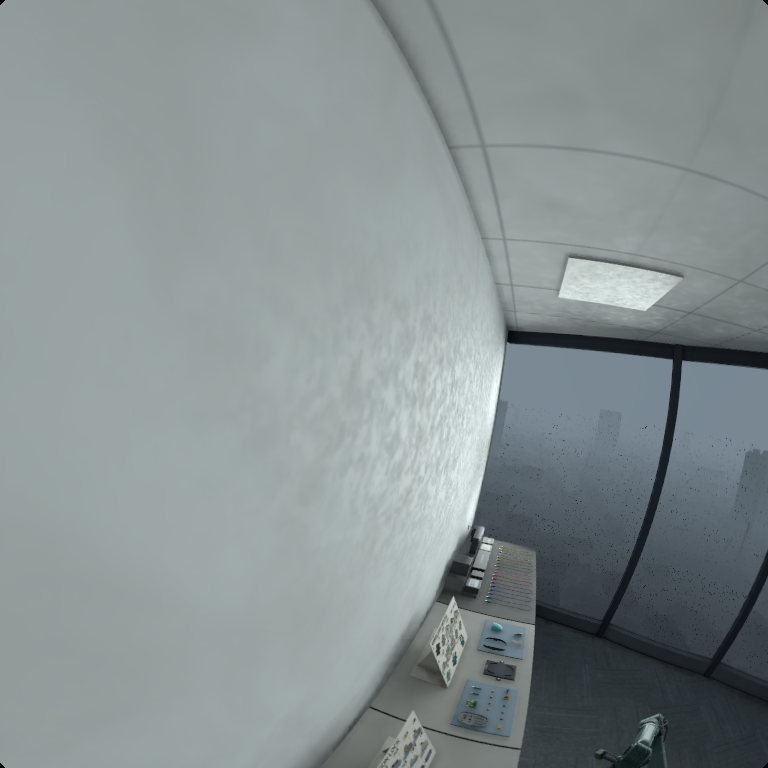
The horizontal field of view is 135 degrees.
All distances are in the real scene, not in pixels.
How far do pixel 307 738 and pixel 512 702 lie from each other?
0.988 meters

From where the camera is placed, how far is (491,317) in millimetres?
1830

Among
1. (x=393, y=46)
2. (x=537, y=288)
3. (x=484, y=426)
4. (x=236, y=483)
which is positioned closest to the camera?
(x=236, y=483)

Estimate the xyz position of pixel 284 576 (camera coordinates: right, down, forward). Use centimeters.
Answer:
(-13.8, 26.7, 38.2)

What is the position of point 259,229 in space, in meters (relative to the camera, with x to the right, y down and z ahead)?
(-0.121, -0.150, 0.275)

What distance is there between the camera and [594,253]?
1133mm

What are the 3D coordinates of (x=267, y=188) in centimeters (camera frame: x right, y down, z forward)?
(-11.6, -19.5, 27.0)

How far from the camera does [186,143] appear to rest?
177 mm

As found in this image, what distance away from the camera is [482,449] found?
2.429m

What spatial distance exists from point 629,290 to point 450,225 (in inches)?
48.00

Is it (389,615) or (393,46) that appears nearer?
(393,46)

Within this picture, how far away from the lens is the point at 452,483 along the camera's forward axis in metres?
1.427

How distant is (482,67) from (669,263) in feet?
3.788

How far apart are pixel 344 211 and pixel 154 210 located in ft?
0.881

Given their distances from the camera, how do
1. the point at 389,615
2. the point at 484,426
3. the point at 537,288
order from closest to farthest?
the point at 389,615 < the point at 537,288 < the point at 484,426

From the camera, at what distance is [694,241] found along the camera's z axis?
727mm

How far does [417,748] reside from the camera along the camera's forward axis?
23.05 inches

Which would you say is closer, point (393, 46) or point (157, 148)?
point (157, 148)

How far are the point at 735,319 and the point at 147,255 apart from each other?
8.100 ft

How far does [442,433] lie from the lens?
1.068 metres

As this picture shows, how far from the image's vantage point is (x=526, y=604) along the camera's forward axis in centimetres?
168.0

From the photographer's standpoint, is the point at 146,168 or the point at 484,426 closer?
the point at 146,168

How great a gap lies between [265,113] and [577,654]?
3.572 m
